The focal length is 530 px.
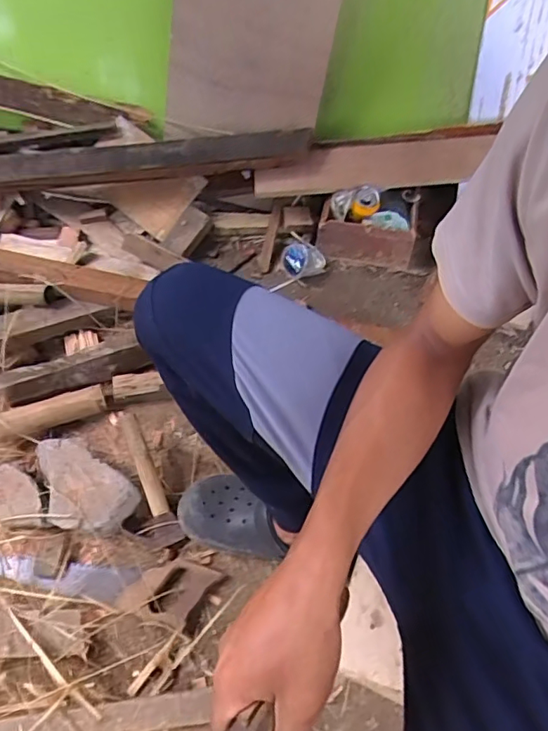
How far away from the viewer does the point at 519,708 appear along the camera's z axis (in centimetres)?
39.3

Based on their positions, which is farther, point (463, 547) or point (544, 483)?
point (463, 547)

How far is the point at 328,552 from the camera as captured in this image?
0.343 meters

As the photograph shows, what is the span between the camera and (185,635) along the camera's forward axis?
0.774m

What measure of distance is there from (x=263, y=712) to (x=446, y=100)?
138.6cm

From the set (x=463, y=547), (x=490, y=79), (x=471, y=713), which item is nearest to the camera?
(x=471, y=713)

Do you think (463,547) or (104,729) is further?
(104,729)

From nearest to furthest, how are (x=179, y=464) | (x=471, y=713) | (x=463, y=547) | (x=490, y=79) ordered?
(x=471, y=713) < (x=463, y=547) < (x=179, y=464) < (x=490, y=79)

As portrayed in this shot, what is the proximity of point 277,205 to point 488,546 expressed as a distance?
93.5cm

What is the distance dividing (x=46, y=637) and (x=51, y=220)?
824mm

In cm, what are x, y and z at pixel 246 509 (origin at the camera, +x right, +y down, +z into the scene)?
(-4.2, 21.9, 80.6)

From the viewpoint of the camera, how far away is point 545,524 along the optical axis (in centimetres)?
33.9

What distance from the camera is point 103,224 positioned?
116.4 centimetres

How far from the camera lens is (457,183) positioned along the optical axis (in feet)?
3.872

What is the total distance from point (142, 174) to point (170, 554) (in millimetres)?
746

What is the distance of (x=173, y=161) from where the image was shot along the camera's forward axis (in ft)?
3.602

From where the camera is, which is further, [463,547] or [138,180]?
[138,180]

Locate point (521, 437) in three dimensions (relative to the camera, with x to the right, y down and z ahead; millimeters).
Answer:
(169, 49, 363)

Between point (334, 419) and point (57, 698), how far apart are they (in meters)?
0.537

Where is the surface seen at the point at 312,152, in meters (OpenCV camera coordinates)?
(0.083, -0.463, 1.150)

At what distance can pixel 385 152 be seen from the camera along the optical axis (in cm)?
115.7

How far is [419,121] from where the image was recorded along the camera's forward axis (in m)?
1.326

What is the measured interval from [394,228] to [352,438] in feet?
2.657
